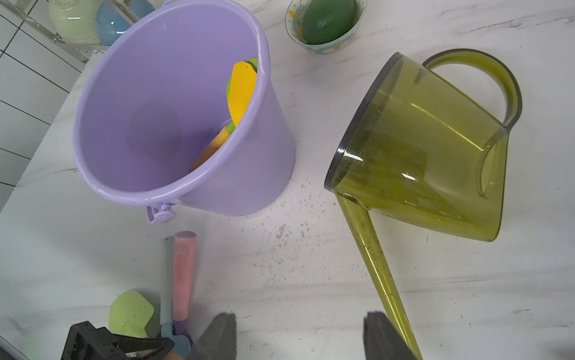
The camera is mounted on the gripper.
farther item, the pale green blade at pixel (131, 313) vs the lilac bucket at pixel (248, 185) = the pale green blade
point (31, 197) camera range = 54.6 centimeters
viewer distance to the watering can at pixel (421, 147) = 25.8 centimeters
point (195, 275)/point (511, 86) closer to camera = point (511, 86)
